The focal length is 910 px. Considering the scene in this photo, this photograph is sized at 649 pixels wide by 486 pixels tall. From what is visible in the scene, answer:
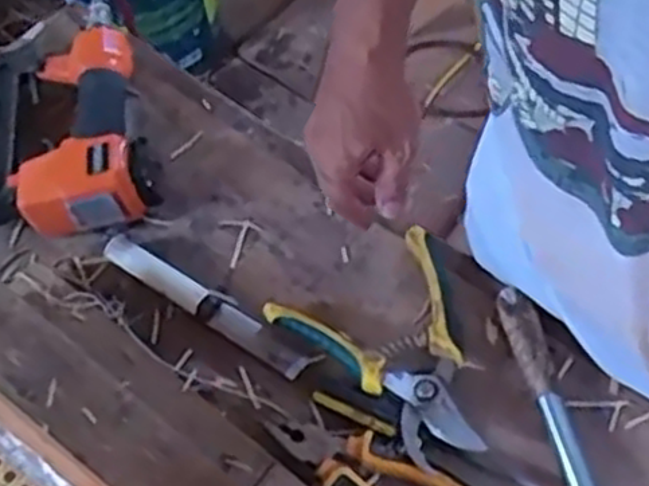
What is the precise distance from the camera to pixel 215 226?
76.1cm

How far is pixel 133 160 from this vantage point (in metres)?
0.726

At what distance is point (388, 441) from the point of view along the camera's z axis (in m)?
0.633

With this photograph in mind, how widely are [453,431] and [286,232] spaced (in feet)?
0.732

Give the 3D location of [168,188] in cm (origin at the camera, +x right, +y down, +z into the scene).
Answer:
(-12.8, -4.5, 75.5)

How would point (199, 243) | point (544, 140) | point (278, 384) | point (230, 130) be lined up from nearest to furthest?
point (544, 140) → point (278, 384) → point (199, 243) → point (230, 130)

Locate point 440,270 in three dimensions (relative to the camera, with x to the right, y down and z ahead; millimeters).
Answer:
(88, 21, 693)

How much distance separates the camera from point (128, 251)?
2.400ft

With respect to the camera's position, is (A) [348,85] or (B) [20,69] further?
(B) [20,69]

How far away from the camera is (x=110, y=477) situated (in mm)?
574

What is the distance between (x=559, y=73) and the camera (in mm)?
321

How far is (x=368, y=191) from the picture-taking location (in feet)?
2.233

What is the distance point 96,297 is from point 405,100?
291 millimetres

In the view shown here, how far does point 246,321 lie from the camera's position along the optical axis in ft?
2.282

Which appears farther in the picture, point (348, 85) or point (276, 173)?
point (276, 173)

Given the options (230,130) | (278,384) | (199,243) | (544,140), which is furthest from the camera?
(230,130)

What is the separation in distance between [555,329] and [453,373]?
3.55 inches

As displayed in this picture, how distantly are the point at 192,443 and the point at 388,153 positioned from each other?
0.233 m

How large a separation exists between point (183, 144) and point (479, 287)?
298 mm

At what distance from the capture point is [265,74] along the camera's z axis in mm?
1888

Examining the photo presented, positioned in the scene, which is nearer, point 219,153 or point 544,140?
point 544,140

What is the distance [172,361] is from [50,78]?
1.055 ft

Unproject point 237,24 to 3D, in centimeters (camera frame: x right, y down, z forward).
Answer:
(-20.0, -49.9, 206.6)
